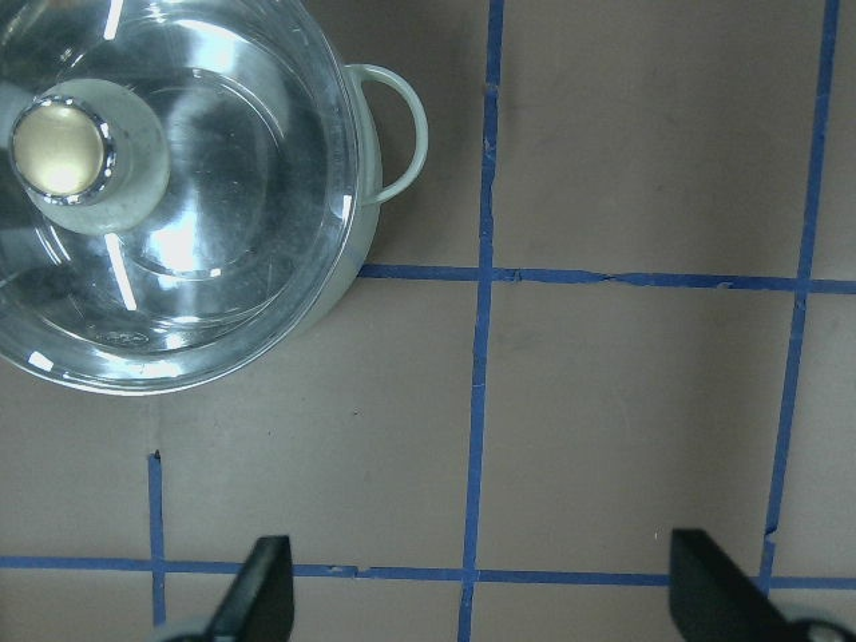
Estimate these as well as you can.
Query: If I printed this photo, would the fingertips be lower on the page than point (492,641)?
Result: no
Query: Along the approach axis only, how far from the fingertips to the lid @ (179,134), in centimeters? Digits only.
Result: 25.0
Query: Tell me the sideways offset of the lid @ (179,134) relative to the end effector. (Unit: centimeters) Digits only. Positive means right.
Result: -17.3
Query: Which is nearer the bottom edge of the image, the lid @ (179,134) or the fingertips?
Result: the fingertips
